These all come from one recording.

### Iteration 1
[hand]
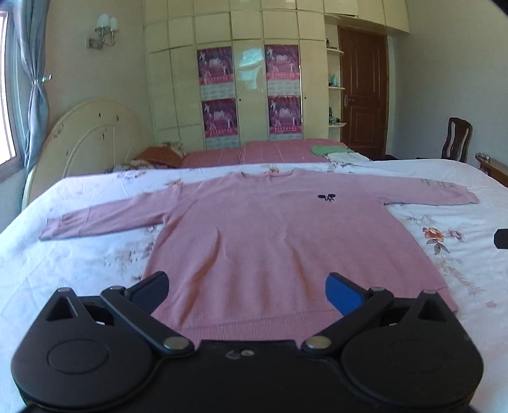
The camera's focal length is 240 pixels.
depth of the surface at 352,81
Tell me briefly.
285.7 cm or so.

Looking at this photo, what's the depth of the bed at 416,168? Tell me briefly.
Its depth is about 71.4 cm.

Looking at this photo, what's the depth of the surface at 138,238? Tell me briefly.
44.3 cm or so.

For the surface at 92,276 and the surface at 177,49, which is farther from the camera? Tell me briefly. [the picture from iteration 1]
The surface at 177,49 is deeper.

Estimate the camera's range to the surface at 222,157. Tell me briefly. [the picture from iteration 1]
Depth: 198.9 cm.


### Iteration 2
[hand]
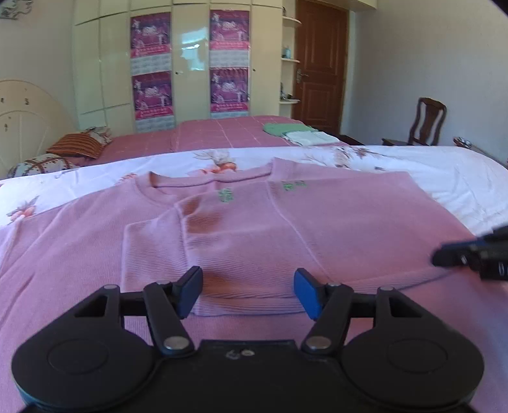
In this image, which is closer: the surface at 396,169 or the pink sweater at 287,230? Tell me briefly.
The pink sweater at 287,230 is closer.

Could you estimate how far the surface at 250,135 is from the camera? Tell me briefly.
Close to 136.7 cm.

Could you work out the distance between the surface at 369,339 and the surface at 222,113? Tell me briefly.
~243.8 cm

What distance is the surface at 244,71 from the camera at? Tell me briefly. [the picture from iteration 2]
About 211.7 cm.

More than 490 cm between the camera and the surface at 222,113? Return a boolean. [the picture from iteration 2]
false

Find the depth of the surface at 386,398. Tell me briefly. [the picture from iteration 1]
Close to 3.6 cm.

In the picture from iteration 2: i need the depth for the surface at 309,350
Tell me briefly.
I'd estimate 5.6 cm.

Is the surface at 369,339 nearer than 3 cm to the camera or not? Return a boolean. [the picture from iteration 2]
false

